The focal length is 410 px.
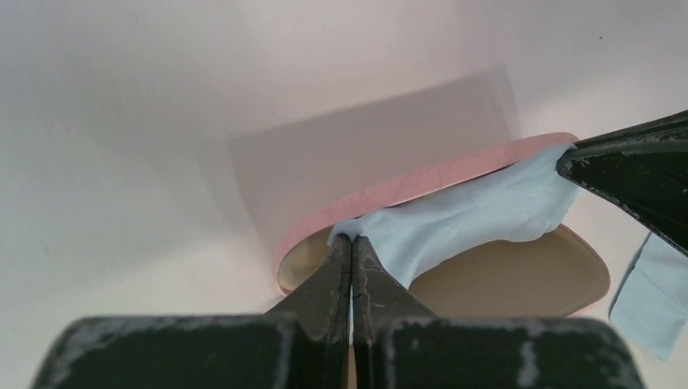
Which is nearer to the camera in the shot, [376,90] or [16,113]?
[16,113]

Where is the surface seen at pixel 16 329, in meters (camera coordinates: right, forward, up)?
(-0.128, 0.161, -0.053)

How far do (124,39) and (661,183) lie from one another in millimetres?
220

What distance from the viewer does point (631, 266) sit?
0.27 meters

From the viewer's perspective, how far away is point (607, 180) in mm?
162

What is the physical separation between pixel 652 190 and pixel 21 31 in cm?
25.0

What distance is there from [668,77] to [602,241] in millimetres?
128

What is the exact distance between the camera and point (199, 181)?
18.0 centimetres

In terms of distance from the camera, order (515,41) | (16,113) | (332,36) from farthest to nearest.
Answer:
(515,41)
(332,36)
(16,113)

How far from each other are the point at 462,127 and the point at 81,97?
0.18 metres

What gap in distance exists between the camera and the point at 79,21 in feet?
0.54

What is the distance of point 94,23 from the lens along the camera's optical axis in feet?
0.54

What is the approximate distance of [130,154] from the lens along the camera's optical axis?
0.562 feet

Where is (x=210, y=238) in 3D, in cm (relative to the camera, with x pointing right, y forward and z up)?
(-6.0, 18.2, -2.0)

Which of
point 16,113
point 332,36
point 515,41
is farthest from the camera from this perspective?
point 515,41

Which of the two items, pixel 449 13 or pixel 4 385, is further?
pixel 449 13

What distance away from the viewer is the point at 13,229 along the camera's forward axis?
6.27 inches

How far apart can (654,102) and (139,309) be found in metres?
0.34

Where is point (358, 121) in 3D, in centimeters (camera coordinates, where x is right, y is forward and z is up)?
(0.8, 20.2, 3.7)

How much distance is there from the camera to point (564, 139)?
178 mm

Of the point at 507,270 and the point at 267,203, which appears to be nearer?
the point at 267,203

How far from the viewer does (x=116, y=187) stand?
0.17 meters

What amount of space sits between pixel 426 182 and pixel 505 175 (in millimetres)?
40
